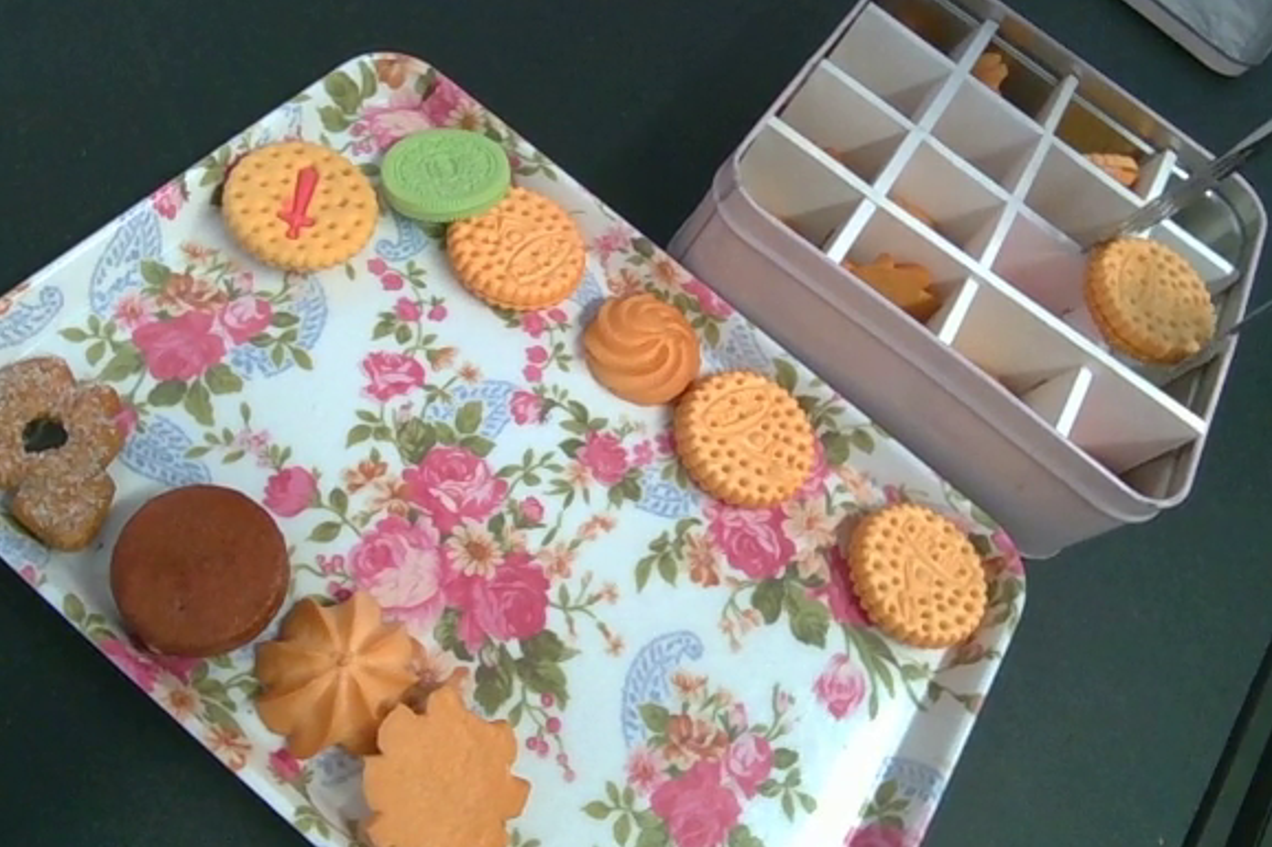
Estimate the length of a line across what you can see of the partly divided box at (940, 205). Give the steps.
Real span ≈ 18.6 cm
Endpoints: (794, 82), (1207, 429)
Apparent span = sqrt((1207 - 794)^2 + (429 - 82)^2) = 539 px
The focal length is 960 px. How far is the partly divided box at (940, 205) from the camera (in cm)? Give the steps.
Distance from the camera = focal length * real span / apparent span = 960 * 18.6 / 539 = 33.1 cm
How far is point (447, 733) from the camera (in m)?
0.25
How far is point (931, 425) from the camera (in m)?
0.32
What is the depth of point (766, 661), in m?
0.29
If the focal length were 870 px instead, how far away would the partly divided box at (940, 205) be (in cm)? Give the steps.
Distance from the camera = focal length * real span / apparent span = 870 * 18.6 / 539 = 30.0 cm
